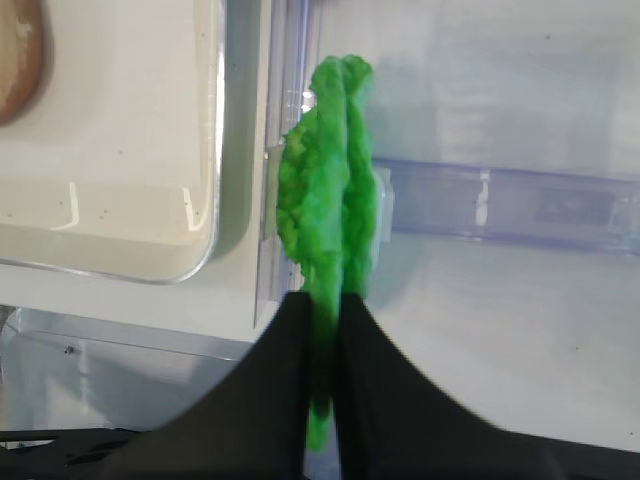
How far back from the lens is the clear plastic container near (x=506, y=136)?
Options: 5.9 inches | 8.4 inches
8.4 inches
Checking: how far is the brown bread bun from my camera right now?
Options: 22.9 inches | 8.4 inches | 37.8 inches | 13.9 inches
8.4 inches
